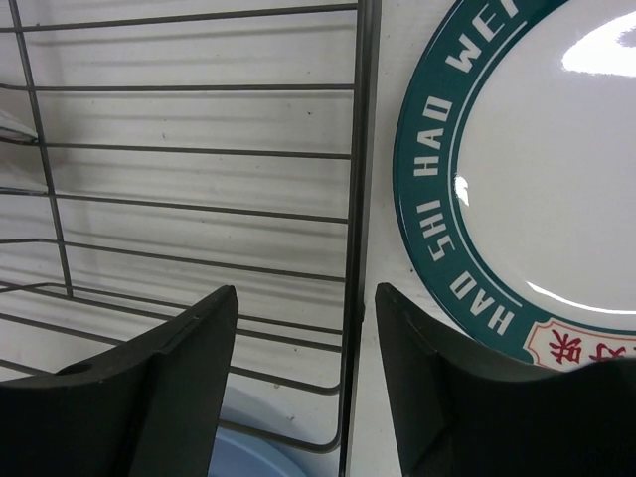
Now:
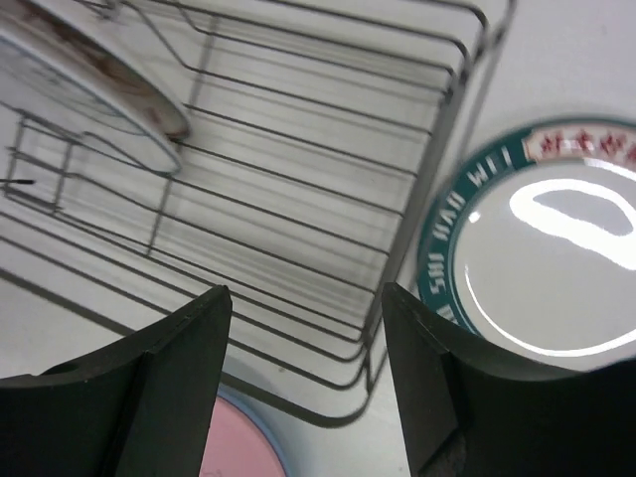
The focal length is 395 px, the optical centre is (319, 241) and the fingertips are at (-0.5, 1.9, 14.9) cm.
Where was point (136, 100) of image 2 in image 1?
out of view
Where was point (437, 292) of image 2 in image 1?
[443, 257]
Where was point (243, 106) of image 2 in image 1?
[110, 61]
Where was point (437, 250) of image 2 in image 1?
[428, 196]
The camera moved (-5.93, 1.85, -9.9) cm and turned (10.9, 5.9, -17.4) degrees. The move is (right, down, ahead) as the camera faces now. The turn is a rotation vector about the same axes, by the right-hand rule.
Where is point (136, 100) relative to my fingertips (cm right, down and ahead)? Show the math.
Match in image 1: out of view, so can't triangulate
Estimated depth ≈ 25.3 cm
Right of the camera ≈ -11.9 cm
Down from the camera ≈ -9.2 cm
Offset = (right, down, depth) - fingertips = (-11.9, -9.2, 25.3) - (-0.5, 1.9, 14.9) = (-11.4, -11.1, 10.4) cm
Between the fingers? no
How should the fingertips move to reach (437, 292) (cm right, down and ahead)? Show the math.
Match in image 1: (443, 257)
Lens distortion: small
With the camera's turn undone = (443, 257) rotated by (-10.9, -5.9, 17.4) degrees = (382, 362)
Shift in y = 362 - 292 = 70 px
Pixels from centre = 362 - 241 = 121 px
Depth = (focal length × move down - pixels from centre × move ahead) / shift = (395 × 1.85 - 121 × (-9.9)) / 70 = (730.75 - (-1197.9)) / 70 = 1928.65 / 70 = 27.6 cm
Right of the camera = (x - centre x) × depth / focal length = (437 - 319) × 27.6 / 395 = 8.2 cm
Down from the camera = (y - centre y) × depth / focal length = (292 - 241) × 27.6 / 395 = 3.6 cm
Offset = (right, down, depth) - fingertips = (8.2, 3.6, 27.6) - (-0.5, 1.9, 14.9) = (8.7, 1.7, 12.7) cm
Between the fingers? no
